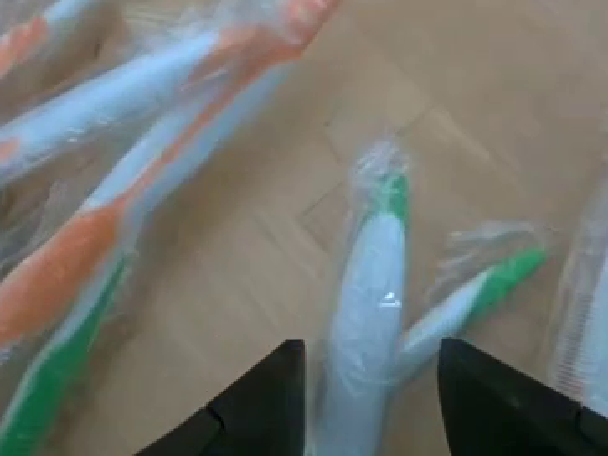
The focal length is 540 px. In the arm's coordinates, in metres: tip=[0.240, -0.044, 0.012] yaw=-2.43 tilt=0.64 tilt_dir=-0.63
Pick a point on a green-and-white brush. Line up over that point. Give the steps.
Green-and-white brush: pixel (357, 341)
Going straight down, the gripper lands at: (369, 358)
Offset right in the picture ≈ -0.003 m
Offset up in the picture ≈ 0.004 m
Picture right, in the arm's axes = (cos(yaw), sin(yaw)) = (cos(-2.43), sin(-2.43)) = (-0.757, -0.653)
Picture up, in the arm's axes = (-sin(yaw), cos(yaw)) = (0.653, -0.757)
Move = offset right * picture right + offset up * picture up = -0.003 * (-0.757, -0.653) + 0.004 * (0.653, -0.757) = (0.005, -0.001) m
New position = tip + move = (0.240, -0.044) + (0.005, -0.001) = (0.245, -0.045) m
Length of the move = sqrt(0.005^2 + (-0.001)^2) = 0.005 m
Lined up to begin with (within 0.02 m)? 0.005 < 0.02, so yes
